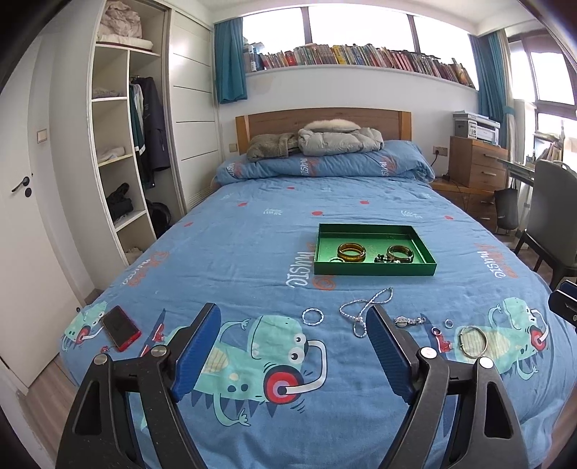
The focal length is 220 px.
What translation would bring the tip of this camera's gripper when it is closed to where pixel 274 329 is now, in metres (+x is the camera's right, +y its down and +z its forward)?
(-0.035, 0.118, 0.253)

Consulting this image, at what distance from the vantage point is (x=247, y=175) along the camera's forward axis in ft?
4.83

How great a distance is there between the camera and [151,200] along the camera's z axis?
1486 mm

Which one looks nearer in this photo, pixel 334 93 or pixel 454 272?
pixel 454 272

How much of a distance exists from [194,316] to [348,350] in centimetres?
31.7

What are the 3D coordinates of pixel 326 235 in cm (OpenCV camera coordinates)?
(10.3, -3.2, 67.9)

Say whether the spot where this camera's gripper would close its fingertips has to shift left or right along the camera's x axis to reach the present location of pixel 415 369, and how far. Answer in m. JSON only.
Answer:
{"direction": "right", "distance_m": 0.047}

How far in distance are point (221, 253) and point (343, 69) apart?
188.1 cm

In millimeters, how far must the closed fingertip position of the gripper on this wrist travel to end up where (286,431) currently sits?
237

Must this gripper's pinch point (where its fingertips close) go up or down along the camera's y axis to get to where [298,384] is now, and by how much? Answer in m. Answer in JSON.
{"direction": "down", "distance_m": 0.175}

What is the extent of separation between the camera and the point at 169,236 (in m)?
0.82

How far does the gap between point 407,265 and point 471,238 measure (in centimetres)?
40.4

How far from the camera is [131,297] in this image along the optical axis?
1.598 ft

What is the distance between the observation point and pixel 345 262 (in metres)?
0.48

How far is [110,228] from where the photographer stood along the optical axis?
815 mm

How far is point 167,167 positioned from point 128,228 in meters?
0.52

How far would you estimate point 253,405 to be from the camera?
0.853ft

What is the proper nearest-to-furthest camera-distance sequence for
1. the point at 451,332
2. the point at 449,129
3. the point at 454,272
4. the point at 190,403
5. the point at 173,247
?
the point at 190,403 < the point at 451,332 < the point at 454,272 < the point at 173,247 < the point at 449,129

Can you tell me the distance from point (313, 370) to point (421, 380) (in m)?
0.29

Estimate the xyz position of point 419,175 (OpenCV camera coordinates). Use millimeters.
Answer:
(906, -502, 1352)

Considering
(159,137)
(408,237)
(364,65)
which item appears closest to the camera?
(408,237)

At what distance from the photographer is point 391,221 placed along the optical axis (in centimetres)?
75.5

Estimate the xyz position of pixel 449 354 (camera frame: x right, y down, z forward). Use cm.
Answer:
(27.2, 18.8, 28.1)

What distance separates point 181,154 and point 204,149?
34.2cm

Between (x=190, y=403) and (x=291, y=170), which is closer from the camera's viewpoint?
(x=190, y=403)

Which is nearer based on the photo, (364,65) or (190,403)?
(190,403)

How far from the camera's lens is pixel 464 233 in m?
0.64
